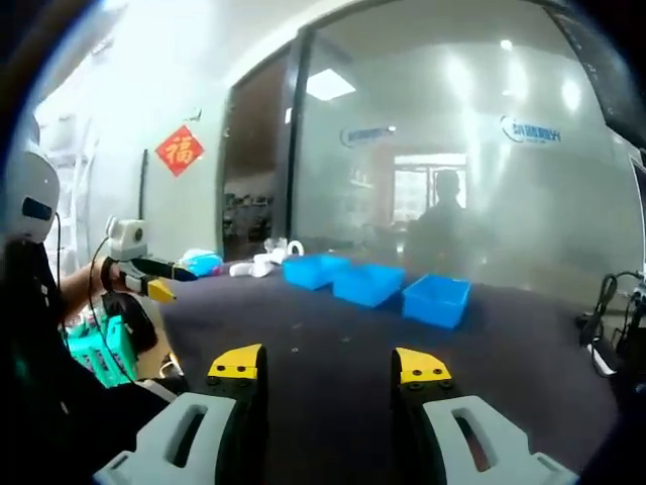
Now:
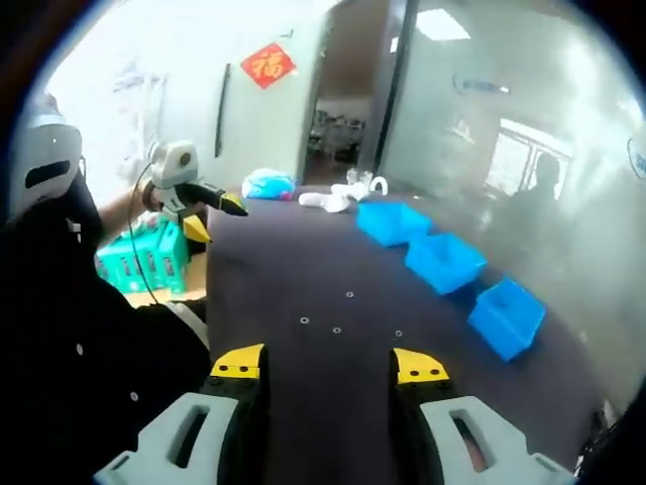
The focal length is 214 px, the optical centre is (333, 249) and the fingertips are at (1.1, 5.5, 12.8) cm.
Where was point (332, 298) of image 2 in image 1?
[283, 330]
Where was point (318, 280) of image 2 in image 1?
[266, 322]
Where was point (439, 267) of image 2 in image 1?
[365, 286]
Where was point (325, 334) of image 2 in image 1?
[285, 355]
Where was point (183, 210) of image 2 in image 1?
[145, 276]
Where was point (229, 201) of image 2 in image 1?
[181, 269]
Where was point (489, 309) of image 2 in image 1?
[419, 298]
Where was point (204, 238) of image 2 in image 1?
[168, 296]
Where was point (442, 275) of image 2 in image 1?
[370, 291]
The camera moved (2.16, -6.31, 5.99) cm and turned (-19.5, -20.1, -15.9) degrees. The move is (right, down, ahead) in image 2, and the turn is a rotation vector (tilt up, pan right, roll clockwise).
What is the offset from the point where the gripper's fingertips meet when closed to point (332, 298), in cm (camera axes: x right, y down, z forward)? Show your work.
Same point in image 1: (283, 330)
Lens distortion: too large to triangulate
Estimated depth ≈ 29.4 cm
Right of the camera ≈ -0.2 cm
Down from the camera ≈ 6.9 cm
From the fingertips = (right, down, depth) - fingertips = (-0.2, 6.9, 29.4) - (1.1, 5.5, 12.8) = (-1.3, 1.4, 16.6) cm
Between the fingers? no
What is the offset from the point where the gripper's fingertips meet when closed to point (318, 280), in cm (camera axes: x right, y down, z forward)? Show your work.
Same point in image 1: (266, 322)
Lens distortion: too large to triangulate
Estimated depth ≈ 32.1 cm
Right of the camera = (x - centre x) * depth / focal length = (318 - 333) * 32.1 / 214 = -2.2 cm
Down from the camera = (y - centre y) * depth / focal length = (280 - 249) * 32.1 / 214 = 4.7 cm
From the fingertips = (right, down, depth) - fingertips = (-2.2, 4.7, 32.1) - (1.1, 5.5, 12.8) = (-3.3, -0.8, 19.3) cm
Between the fingers? no
